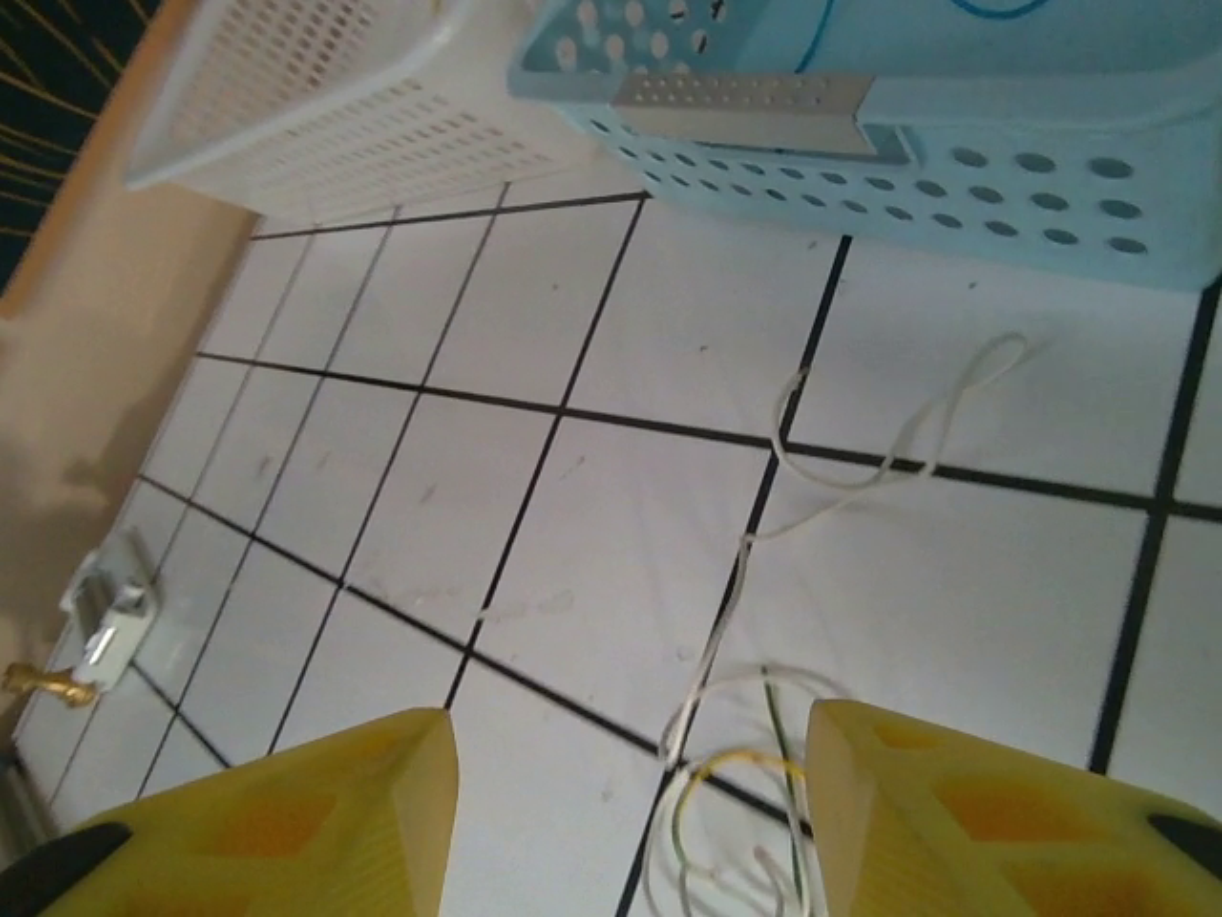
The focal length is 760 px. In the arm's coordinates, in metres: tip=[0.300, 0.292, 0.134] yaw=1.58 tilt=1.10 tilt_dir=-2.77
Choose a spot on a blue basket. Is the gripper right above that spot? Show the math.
Blue basket: pixel (1079, 191)
Where the gripper would land: (924, 811)
Gap right in the image ≈ 0.073 m
Gap up in the image ≈ 0.113 m
Image right, in the arm's axes = (cos(yaw), sin(yaw)) = (cos(1.58), sin(1.58)) = (-0.009, 1.000)
Image up, in the arm's axes = (-sin(yaw), cos(yaw)) = (-1.000, -0.009)
Move = gap right × image right + gap up × image up = 0.073 × (-0.009, 1.000) + 0.113 × (-1.000, -0.009) = (-0.114, 0.072) m
Target = tip + move = (0.300, 0.292) + (-0.114, 0.072) = (0.186, 0.364) m
Length of the move = √((-0.114)² + 0.072²) = 0.135 m
Lined up (within 0.02 m)? 0.135 ≥ 0.02, so no
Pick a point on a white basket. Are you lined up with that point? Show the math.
White basket: pixel (302, 109)
Where the gripper would land: (924, 811)
Gap right in the image ≈ -0.152 m
Gap up in the image ≈ 0.258 m
Image right, in the arm's axes = (cos(yaw), sin(yaw)) = (cos(1.58), sin(1.58)) = (-0.009, 1.000)
Image up, in the arm's axes = (-sin(yaw), cos(yaw)) = (-1.000, -0.009)
Move = gap right × image right + gap up × image up = -0.152 × (-0.009, 1.000) + 0.258 × (-1.000, -0.009) = (-0.257, -0.154) m
Target = tip + move = (0.300, 0.292) + (-0.257, -0.154) = (0.043, 0.138) m
Length of the move = √((-0.257)² + (-0.154)²) = 0.300 m
Lined up (within 0.02 m)? 0.300 ≥ 0.02, so no
